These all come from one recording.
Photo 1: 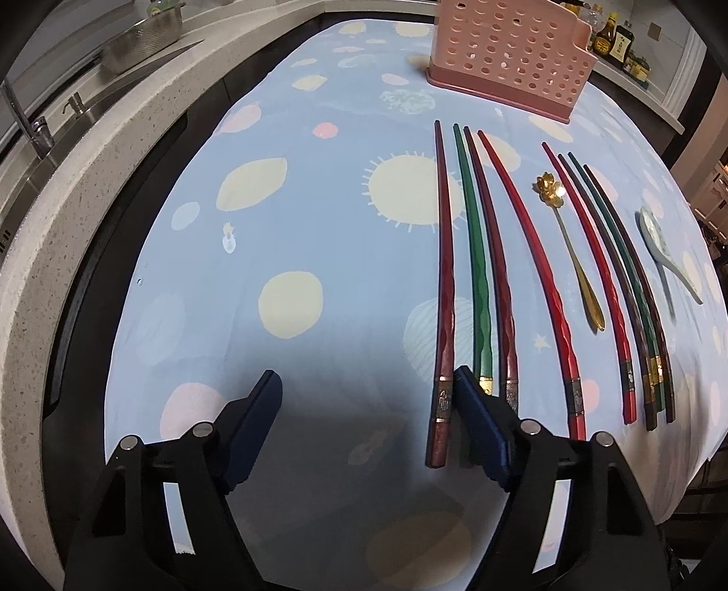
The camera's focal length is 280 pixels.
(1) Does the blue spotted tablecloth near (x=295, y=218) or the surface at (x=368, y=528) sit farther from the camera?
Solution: I think the blue spotted tablecloth near (x=295, y=218).
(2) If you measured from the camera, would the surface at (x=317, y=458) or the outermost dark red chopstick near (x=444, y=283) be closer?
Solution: Looks like the surface at (x=317, y=458).
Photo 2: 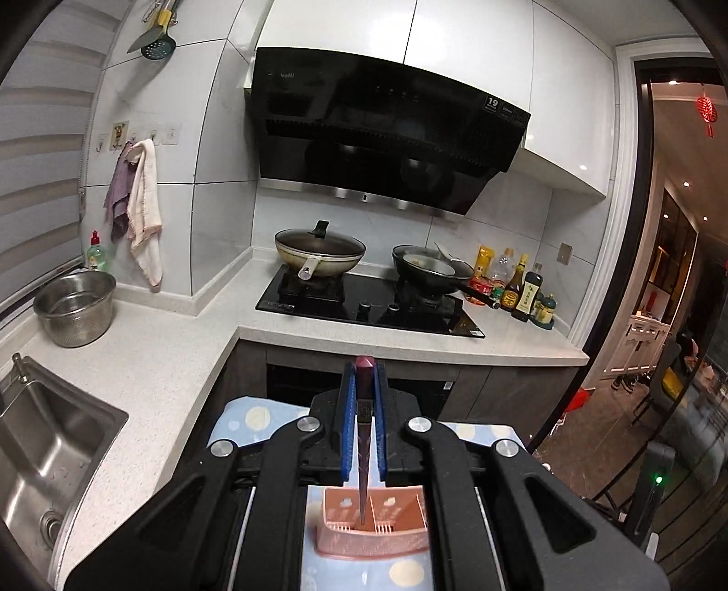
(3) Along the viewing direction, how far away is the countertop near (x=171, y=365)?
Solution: 487 millimetres from the camera.
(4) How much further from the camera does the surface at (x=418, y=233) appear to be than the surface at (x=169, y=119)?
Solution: Around 774 millimetres, I think.
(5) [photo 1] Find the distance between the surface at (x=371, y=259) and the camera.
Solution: About 143 millimetres from the camera.
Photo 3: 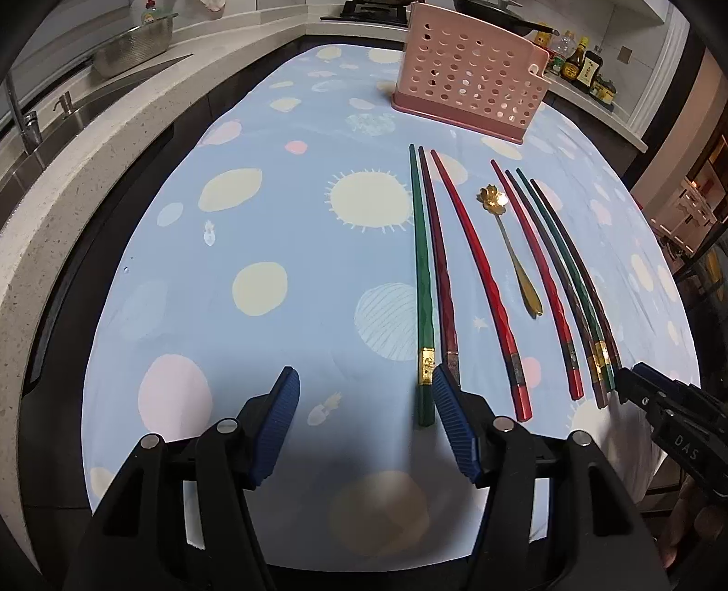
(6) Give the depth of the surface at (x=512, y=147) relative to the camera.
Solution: It's roughly 286 millimetres from the lens.
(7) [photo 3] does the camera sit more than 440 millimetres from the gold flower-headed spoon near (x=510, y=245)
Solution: nope
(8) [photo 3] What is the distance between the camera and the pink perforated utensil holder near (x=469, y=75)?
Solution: About 230 millimetres from the camera.
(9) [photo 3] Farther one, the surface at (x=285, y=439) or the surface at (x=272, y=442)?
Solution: The more distant is the surface at (x=285, y=439).
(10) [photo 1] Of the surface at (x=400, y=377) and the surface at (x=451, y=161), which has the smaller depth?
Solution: The nearer one is the surface at (x=400, y=377).
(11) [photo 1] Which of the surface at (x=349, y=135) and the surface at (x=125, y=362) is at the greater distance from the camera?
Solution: Farther: the surface at (x=349, y=135)
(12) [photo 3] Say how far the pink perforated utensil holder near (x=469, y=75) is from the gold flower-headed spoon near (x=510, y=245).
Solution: Around 213 millimetres.
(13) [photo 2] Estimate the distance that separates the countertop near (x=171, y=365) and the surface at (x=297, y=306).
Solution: It comes to 444 millimetres.
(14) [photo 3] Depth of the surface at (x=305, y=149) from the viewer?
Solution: It's 217 millimetres away.
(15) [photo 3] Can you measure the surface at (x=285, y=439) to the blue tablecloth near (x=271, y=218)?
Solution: Around 136 millimetres.
